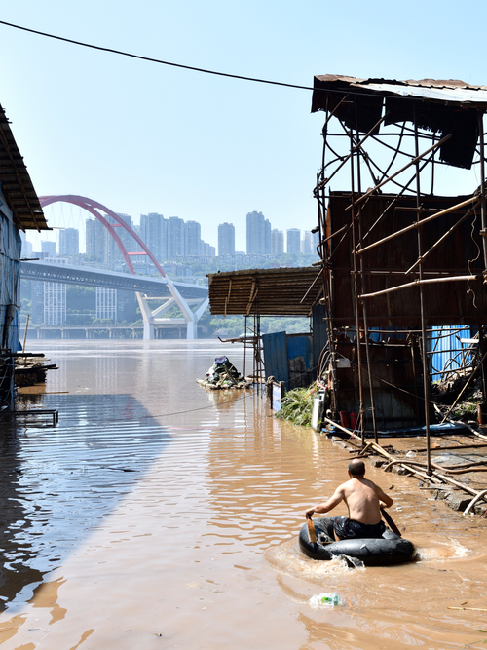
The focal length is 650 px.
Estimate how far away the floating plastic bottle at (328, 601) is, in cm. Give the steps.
Edges: (309, 602), (346, 600)
True size ≈ 32.7 cm
Apparent size = sqrt((346 - 309)^2 + (602 - 600)^2) = 37 px
Distance = focal length * true size / apparent size = 650 * 32.7 / 37 = 574.5 cm
